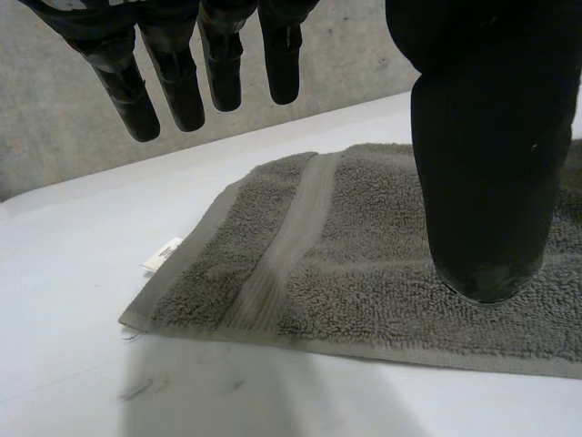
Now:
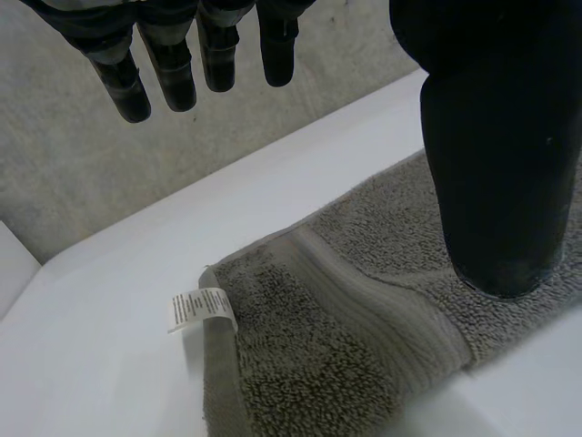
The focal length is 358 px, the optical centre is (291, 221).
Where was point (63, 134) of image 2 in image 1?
[50, 78]
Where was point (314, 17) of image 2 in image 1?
[313, 24]
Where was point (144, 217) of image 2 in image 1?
[116, 174]
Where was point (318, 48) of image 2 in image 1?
[312, 54]
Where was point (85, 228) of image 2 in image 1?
[54, 175]
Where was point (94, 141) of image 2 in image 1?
[80, 92]
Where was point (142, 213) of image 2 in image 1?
[114, 171]
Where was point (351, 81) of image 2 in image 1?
[337, 91]
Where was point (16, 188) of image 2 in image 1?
out of view
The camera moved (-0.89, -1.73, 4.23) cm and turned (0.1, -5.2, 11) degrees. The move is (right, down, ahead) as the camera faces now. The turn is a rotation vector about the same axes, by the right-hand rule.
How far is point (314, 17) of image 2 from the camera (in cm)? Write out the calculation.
Match in image 1: (313, 24)
Lens distortion: small
Without the rotation = (313, 24) rotated by (-0.1, 5.2, -11) degrees = (307, 20)
Shift in x = 307 - 314 = -7 px, too small to triangulate
Depth ≈ 66.1 cm
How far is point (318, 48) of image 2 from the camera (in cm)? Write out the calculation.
Match in image 1: (312, 54)
Lens distortion: small
Without the rotation = (312, 54) rotated by (-0.1, 5.2, -11) degrees = (312, 50)
Shift in x = 312 - 318 = -6 px, too small to triangulate
Depth ≈ 68.2 cm
